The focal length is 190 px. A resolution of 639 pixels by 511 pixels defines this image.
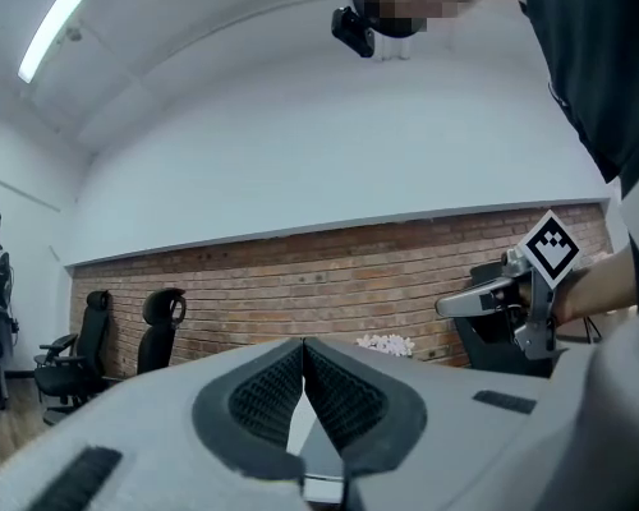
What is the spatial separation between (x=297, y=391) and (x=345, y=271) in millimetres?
864

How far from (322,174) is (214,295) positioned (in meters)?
0.915

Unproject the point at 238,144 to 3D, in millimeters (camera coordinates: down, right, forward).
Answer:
(-722, -519, 1071)

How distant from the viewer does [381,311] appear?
0.888 metres

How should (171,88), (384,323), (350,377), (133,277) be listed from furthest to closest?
(171,88), (133,277), (384,323), (350,377)

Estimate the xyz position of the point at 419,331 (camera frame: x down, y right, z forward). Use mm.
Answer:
(360, 475, 841)

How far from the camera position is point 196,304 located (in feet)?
3.359

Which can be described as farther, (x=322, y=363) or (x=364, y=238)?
(x=364, y=238)

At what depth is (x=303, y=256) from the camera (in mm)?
1000

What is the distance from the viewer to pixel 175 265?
1.111 metres

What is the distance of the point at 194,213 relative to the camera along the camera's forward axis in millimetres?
998

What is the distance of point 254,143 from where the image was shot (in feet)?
3.439

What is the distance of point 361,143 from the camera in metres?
0.940

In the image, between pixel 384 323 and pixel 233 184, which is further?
pixel 233 184

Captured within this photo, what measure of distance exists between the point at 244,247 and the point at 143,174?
1.291 m

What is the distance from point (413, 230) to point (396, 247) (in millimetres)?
130

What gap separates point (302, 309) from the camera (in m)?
0.938

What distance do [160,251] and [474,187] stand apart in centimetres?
188.4

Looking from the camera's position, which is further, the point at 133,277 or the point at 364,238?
the point at 133,277

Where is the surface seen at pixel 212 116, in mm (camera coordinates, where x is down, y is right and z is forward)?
(-1137, -855, 1208)

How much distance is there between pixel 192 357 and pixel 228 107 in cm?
184.2

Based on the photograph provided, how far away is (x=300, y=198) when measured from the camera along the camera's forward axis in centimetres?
91.3

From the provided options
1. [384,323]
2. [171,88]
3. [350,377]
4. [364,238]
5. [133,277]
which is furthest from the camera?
[171,88]
